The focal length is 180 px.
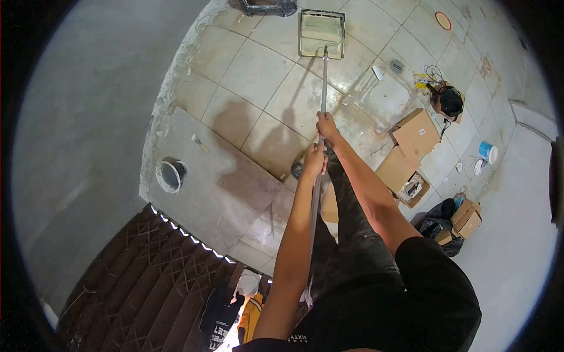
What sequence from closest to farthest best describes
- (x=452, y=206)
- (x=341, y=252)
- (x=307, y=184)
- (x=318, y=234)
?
1. (x=307, y=184)
2. (x=341, y=252)
3. (x=318, y=234)
4. (x=452, y=206)

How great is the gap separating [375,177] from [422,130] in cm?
91.8

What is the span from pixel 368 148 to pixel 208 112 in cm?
117.6

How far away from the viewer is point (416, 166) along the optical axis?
3.599 feet

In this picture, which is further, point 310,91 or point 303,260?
point 310,91

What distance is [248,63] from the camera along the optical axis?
0.99 m

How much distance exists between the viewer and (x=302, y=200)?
0.42m

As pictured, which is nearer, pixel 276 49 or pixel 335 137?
pixel 335 137

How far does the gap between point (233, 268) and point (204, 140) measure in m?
1.33

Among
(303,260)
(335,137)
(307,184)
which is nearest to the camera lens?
(303,260)

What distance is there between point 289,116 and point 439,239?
158.6 centimetres

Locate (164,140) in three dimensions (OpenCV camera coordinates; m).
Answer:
(-1.102, -0.375, 1.321)

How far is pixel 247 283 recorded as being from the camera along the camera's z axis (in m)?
1.59

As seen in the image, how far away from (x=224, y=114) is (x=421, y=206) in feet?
5.81

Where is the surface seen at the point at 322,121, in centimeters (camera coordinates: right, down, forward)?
(10.9, -18.8, 53.1)

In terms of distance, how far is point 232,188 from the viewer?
144.4cm

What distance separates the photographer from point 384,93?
3.122 ft

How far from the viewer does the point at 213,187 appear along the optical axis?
1469mm

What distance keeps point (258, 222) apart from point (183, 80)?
1.37 metres

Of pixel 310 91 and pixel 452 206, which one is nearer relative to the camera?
pixel 310 91

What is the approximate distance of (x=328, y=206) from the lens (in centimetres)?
140.7

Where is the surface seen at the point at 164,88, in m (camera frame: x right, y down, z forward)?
(-1.012, -0.776, 1.093)

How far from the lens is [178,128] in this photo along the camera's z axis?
123.2 cm
